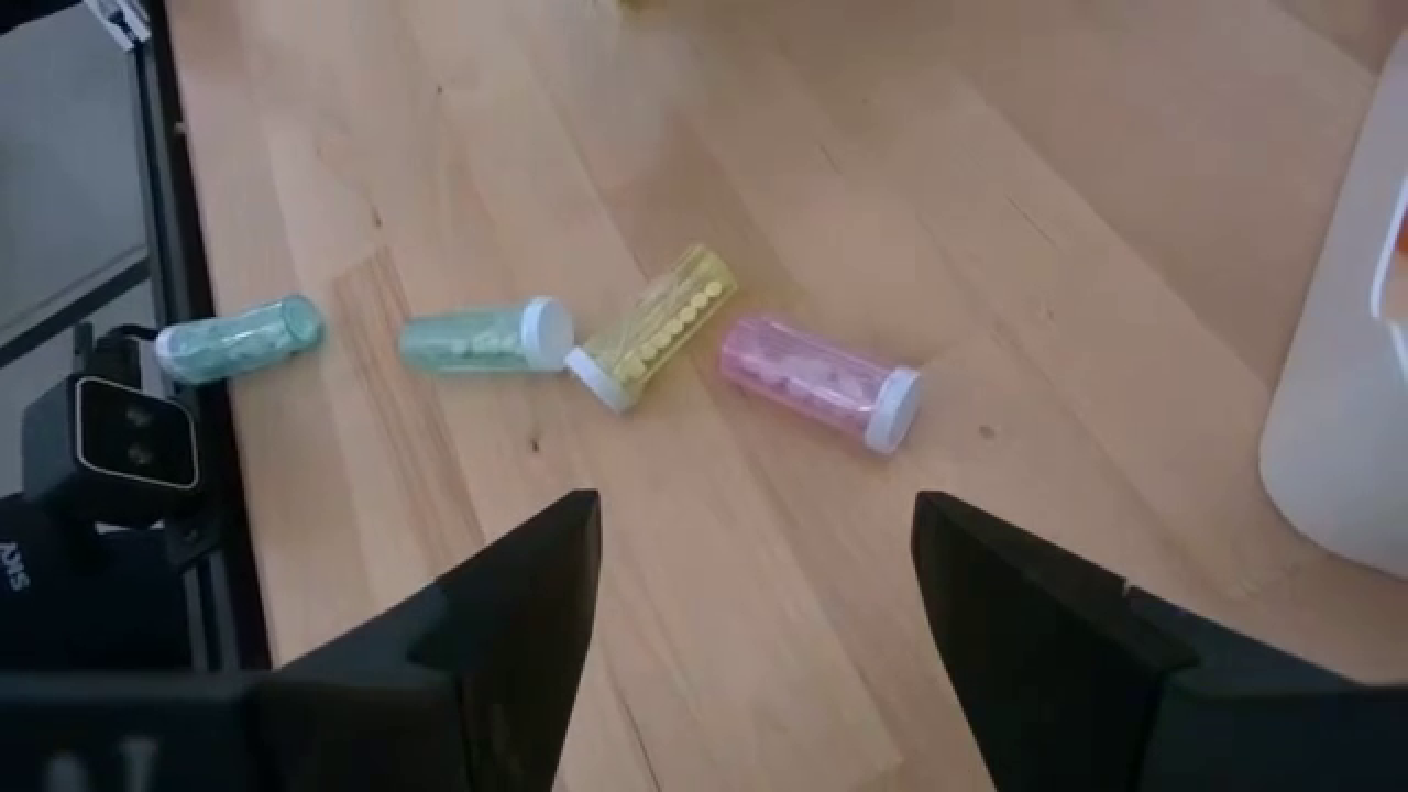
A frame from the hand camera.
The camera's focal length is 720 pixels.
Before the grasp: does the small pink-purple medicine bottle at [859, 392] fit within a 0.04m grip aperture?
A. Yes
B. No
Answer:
A
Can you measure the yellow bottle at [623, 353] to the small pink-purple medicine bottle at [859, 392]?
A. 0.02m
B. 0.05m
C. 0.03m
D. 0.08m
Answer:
D
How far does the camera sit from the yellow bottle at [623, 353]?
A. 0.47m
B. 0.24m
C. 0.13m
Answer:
B
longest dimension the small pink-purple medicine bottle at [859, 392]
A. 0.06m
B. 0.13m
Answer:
A
